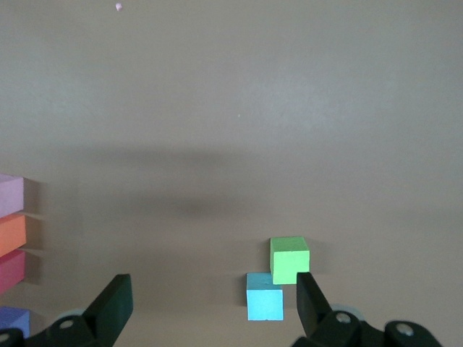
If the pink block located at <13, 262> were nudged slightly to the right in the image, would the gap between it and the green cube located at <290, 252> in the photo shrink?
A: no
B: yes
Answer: B
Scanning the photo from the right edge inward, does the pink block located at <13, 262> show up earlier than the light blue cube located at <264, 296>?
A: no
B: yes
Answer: A
